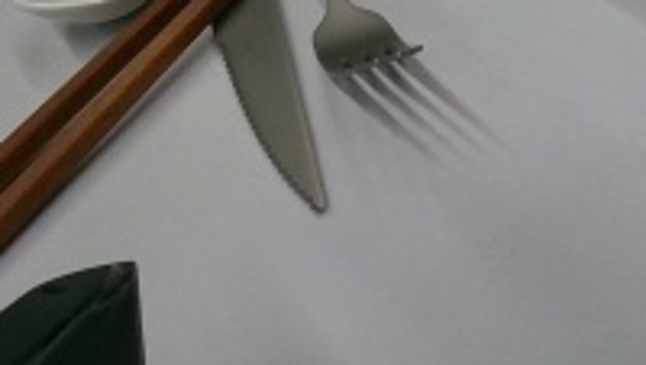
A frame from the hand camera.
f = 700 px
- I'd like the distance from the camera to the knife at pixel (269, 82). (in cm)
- about 19.8cm
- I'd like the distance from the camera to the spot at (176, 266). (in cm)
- about 16.6cm
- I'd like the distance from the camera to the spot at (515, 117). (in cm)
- about 17.5cm
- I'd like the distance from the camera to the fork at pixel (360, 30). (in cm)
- about 20.5cm
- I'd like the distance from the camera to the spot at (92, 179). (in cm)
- about 19.1cm
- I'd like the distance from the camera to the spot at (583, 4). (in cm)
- about 19.8cm
